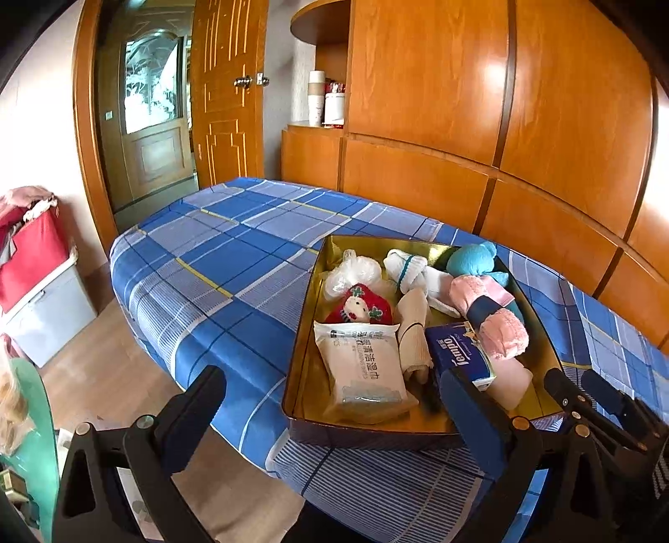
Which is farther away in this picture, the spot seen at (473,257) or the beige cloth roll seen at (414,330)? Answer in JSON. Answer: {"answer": "spot seen at (473,257)"}
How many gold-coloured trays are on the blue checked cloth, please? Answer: One
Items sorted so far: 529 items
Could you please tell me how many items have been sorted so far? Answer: 529 items
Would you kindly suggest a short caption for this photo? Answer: Tray of assorted items on blue plaid fabric
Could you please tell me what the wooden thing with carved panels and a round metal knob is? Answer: A door
